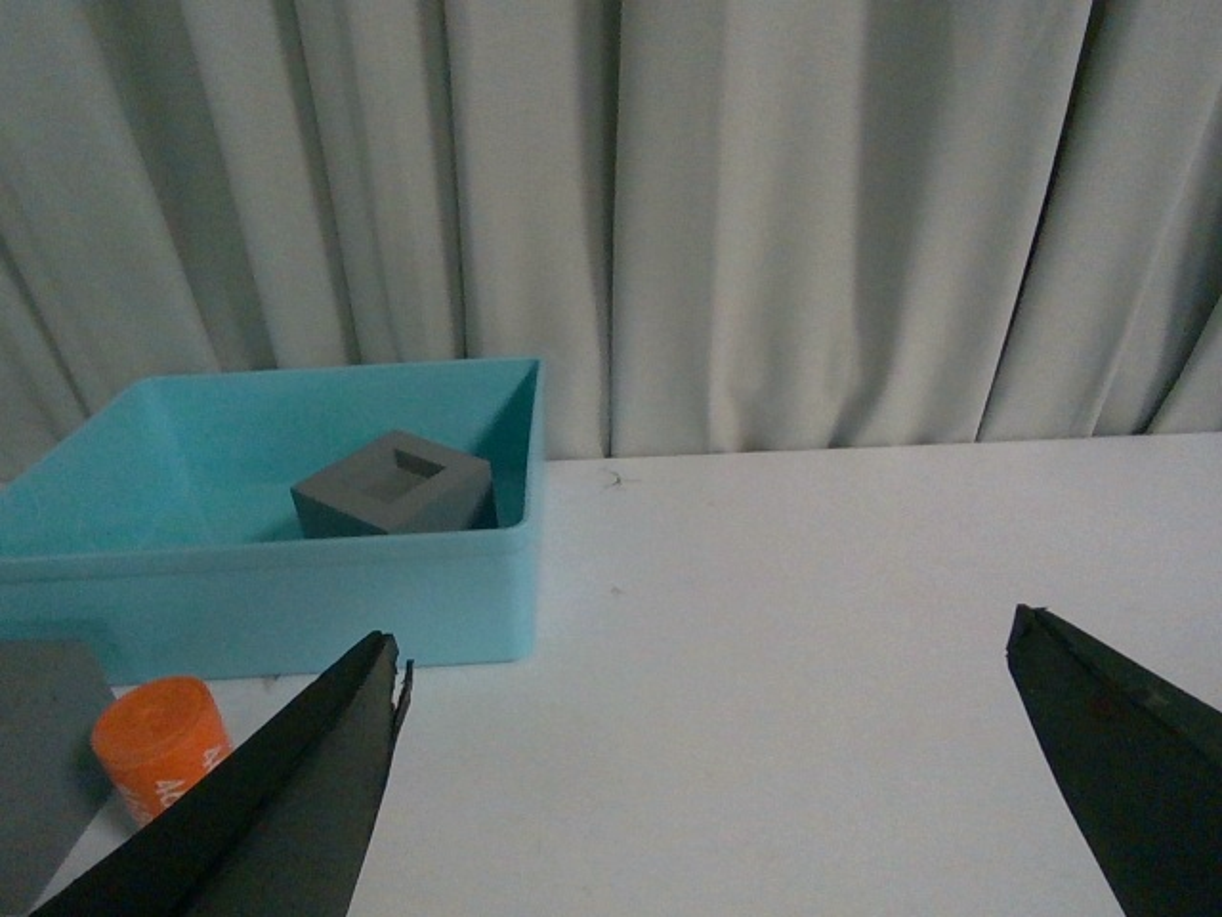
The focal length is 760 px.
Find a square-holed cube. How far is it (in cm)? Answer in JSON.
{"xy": [401, 486], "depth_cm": 49.2}
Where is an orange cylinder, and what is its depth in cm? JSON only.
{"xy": [159, 736], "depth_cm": 31.0}
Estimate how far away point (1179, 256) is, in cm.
57.5
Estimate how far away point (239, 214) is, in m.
0.518
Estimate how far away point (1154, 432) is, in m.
0.665
